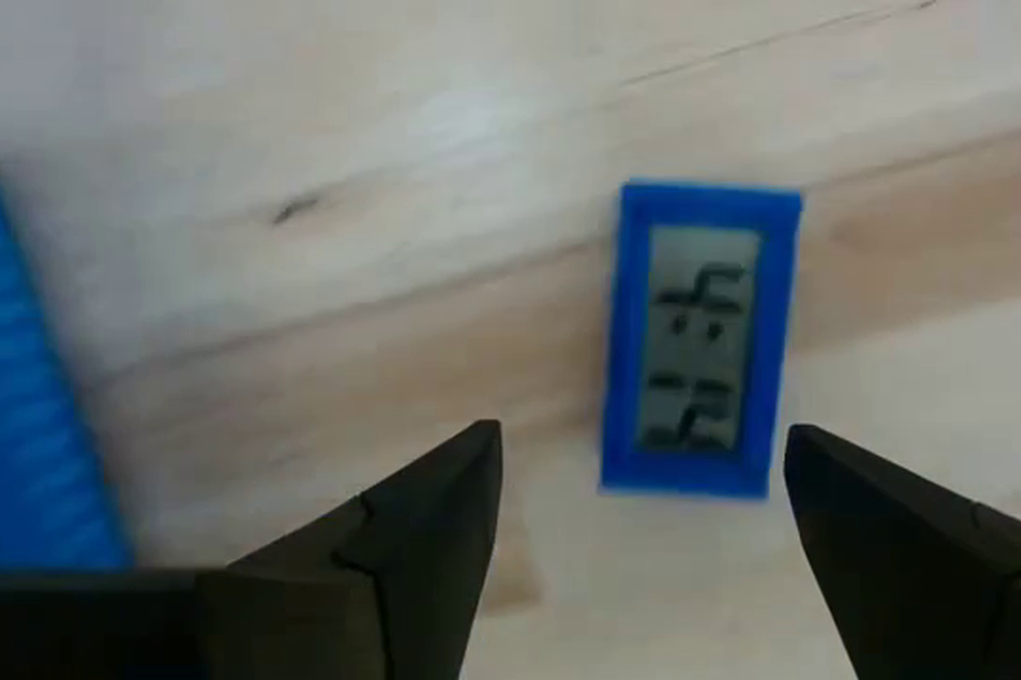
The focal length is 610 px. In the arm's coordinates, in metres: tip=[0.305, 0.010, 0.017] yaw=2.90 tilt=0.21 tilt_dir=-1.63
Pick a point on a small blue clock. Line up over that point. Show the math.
Small blue clock: pixel (708, 237)
Going straight down, the gripper lands at: (643, 422)
Gap right in the picture ~ 0.012 m
Gap up in the picture ~ 0.038 m
Picture right, in the arm's axes = (cos(yaw), sin(yaw)) = (cos(2.90), sin(2.90)) = (-0.971, 0.239)
Picture up, in the arm's axes = (-sin(yaw), cos(yaw)) = (-0.239, -0.971)
Move = gap right * picture right + gap up * picture up = 0.012 * (-0.971, 0.239) + 0.038 * (-0.239, -0.971) = (-0.021, -0.034) m
Goal = tip + move = (0.305, 0.010) + (-0.021, -0.034) = (0.284, -0.024) m
Distance to move = sqrt((-0.021)**2 + (-0.034)**2) = 0.040 m
Lined up already (within 0.02 m)? 0.040 >= 0.02, so no
